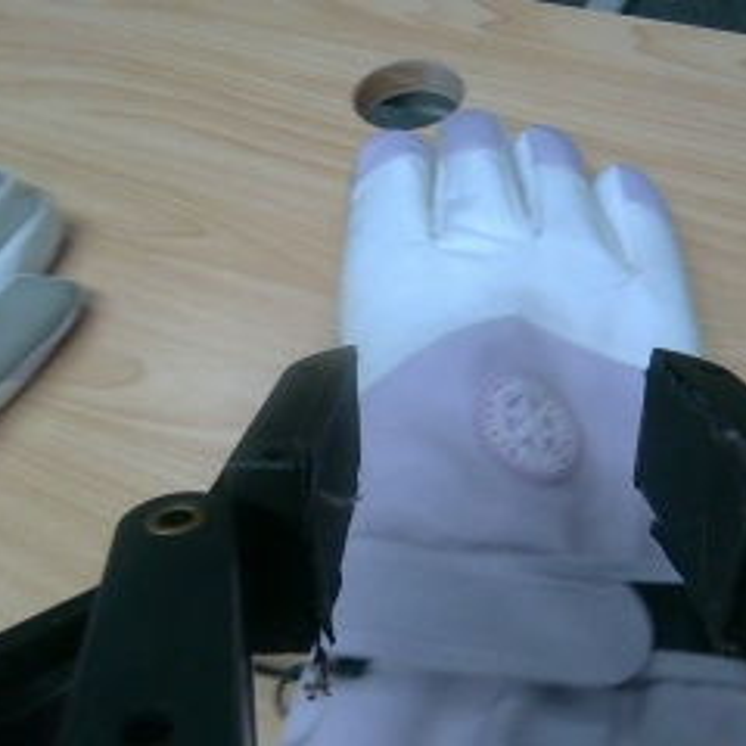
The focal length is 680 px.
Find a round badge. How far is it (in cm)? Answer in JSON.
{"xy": [523, 424], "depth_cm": 16.7}
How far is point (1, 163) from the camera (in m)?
0.30
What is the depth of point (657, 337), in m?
0.19
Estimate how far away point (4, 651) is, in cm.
6.1
